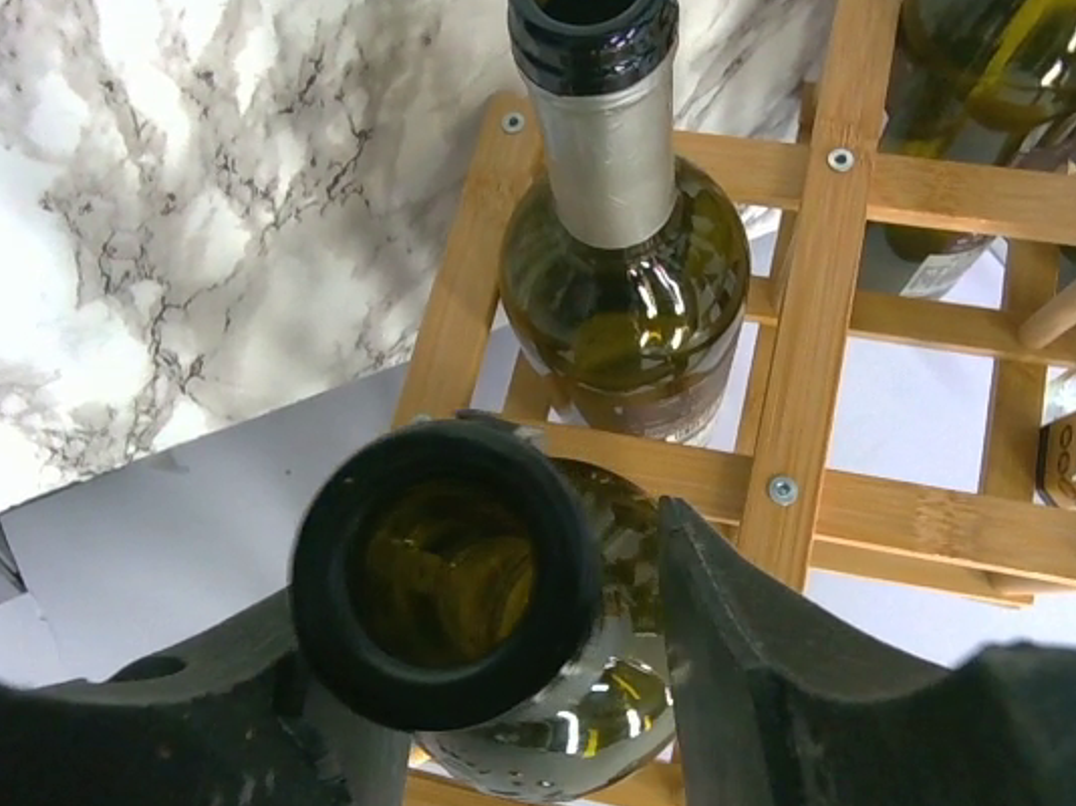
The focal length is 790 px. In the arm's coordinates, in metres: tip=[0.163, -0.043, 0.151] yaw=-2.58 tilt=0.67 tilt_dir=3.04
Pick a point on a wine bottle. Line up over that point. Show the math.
Wine bottle: pixel (627, 252)
Going straight down, the gripper lands at: (240, 12)
Offset right in the picture ≈ 0.050 m
Offset up in the picture ≈ -0.028 m
Picture right, in the arm's axes = (cos(yaw), sin(yaw)) = (cos(-2.58), sin(-2.58)) = (-0.846, -0.533)
Picture up, in the arm's axes = (-sin(yaw), cos(yaw)) = (0.533, -0.846)
Move = offset right · picture right + offset up · picture up = 0.050 · (-0.846, -0.533) + (-0.028) · (0.533, -0.846) = (-0.057, -0.003) m
New position = tip + move = (0.163, -0.043) + (-0.057, -0.003) = (0.106, -0.046) m
Length of the move = √((-0.057)² + (-0.003)²) = 0.057 m
Lined up to begin with (within 0.02 m)? 0.057 ≥ 0.02, so no
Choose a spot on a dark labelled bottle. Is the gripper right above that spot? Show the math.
Dark labelled bottle: pixel (1034, 9)
Going straight down, the gripper lands at: (240, 12)
Offset right in the picture ≈ 0.190 m
Offset up in the picture ≈ -0.031 m
Picture right, in the arm's axes = (cos(yaw), sin(yaw)) = (cos(-2.58), sin(-2.58)) = (-0.846, -0.533)
Picture up, in the arm's axes = (-sin(yaw), cos(yaw)) = (0.533, -0.846)
Move = offset right · picture right + offset up · picture up = 0.190 · (-0.846, -0.533) + (-0.031) · (0.533, -0.846) = (-0.177, -0.075) m
New position = tip + move = (0.163, -0.043) + (-0.177, -0.075) = (-0.014, -0.118) m
Length of the move = √((-0.177)² + (-0.075)²) = 0.192 m
Lined up (within 0.02 m)? 0.192 ≥ 0.02, so no
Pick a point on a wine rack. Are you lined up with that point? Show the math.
Wine rack: pixel (994, 545)
Going straight down, the gripper lands at: (240, 12)
Offset right in the picture ≈ 0.099 m
Offset up in the picture ≈ -0.073 m
Picture right, in the arm's axes = (cos(yaw), sin(yaw)) = (cos(-2.58), sin(-2.58)) = (-0.846, -0.533)
Picture up, in the arm's axes = (-sin(yaw), cos(yaw)) = (0.533, -0.846)
Move = offset right · picture right + offset up · picture up = 0.099 · (-0.846, -0.533) + (-0.073) · (0.533, -0.846) = (-0.123, 0.009) m
New position = tip + move = (0.163, -0.043) + (-0.123, 0.009) = (0.040, -0.034) m
Length of the move = √((-0.123)² + 0.009²) = 0.123 m
Lined up (within 0.02 m)? 0.123 ≥ 0.02, so no
